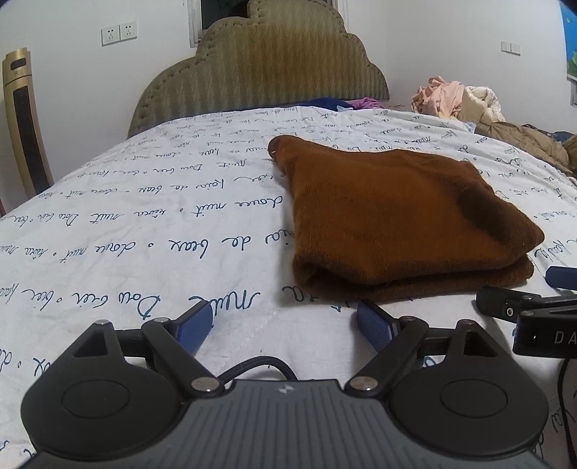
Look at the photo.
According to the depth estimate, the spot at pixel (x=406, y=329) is 8.9 cm from the camera.
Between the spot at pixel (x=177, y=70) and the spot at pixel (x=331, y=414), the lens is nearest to the spot at pixel (x=331, y=414).
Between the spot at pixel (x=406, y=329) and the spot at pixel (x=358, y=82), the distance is 217.6 cm.
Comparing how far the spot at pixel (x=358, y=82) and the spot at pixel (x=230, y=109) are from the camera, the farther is the spot at pixel (x=358, y=82).
